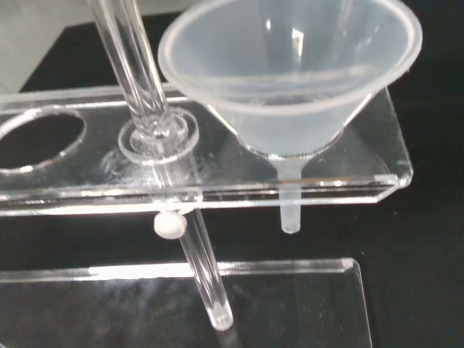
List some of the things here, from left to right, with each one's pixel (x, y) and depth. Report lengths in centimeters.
- clear glass tube: [119, 22]; 15.4 cm
- clear glass tube: [197, 248]; 24.3 cm
- translucent plastic funnel: [287, 77]; 19.2 cm
- clear acrylic rack: [368, 162]; 16.0 cm

